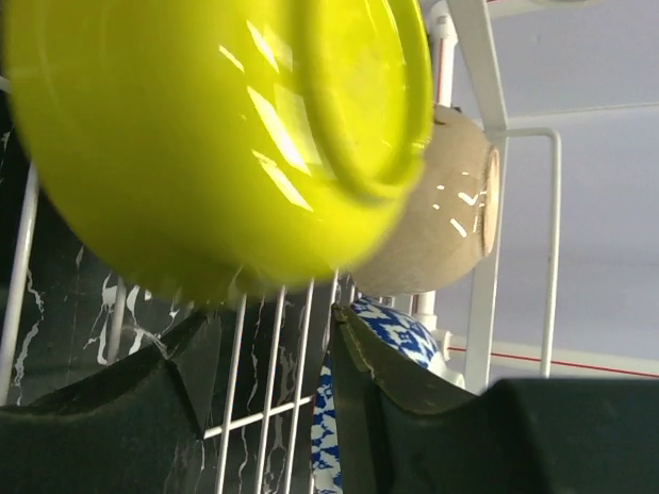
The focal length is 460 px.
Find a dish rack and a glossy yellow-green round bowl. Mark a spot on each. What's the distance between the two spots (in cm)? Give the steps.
Dish rack: at (462, 26), depth ≈ 20.0 cm
Glossy yellow-green round bowl: at (224, 117), depth ≈ 8.1 cm
Difference across the image ≈ 11.5 cm
Depth difference = 20.0 - 8.1 = 11.9 cm
Total distance = sqrt(difference across the image^2 + depth difference^2) = sqrt(11.5^2 + 11.9^2) = 16.5 cm
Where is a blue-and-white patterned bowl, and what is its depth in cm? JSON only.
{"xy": [396, 327], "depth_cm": 23.7}
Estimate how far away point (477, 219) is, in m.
0.22
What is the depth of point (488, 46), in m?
0.21
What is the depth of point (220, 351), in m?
0.23
